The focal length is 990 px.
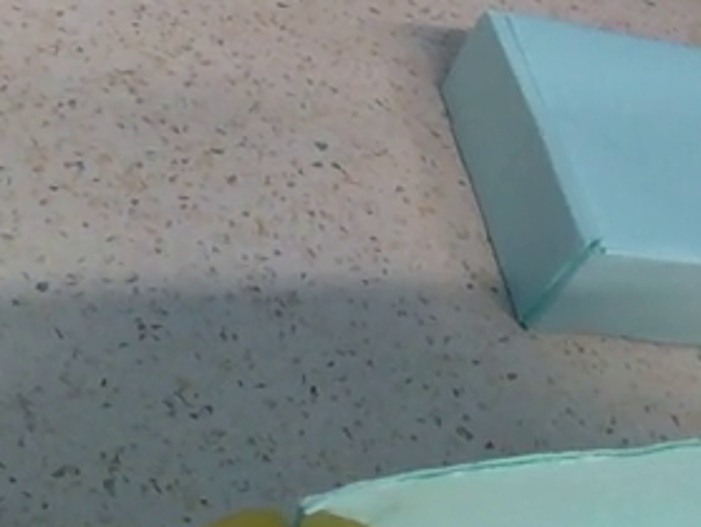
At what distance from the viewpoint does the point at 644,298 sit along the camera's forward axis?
0.306 metres

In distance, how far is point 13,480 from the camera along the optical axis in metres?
0.221

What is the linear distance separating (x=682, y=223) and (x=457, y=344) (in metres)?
0.078

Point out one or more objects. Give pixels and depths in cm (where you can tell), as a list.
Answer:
- box wall (659,495)
- closed box (697,180): 32.0 cm

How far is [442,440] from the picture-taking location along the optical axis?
274 millimetres

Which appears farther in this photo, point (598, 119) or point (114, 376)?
point (598, 119)

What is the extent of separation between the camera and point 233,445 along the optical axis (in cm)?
24.9

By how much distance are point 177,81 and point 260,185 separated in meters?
0.047

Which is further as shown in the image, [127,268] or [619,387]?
[619,387]

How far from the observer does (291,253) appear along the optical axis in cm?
29.3

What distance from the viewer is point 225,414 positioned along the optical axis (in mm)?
253

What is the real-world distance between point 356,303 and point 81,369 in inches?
3.33

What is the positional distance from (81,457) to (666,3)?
0.365 metres

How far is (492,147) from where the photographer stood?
32.9cm

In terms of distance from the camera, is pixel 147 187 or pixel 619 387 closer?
pixel 147 187

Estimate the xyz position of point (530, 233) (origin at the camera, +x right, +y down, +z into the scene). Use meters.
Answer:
(0.055, -0.010, 0.306)

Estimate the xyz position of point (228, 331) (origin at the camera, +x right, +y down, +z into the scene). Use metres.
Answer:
(-0.034, 0.018, 0.268)

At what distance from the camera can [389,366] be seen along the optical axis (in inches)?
11.12
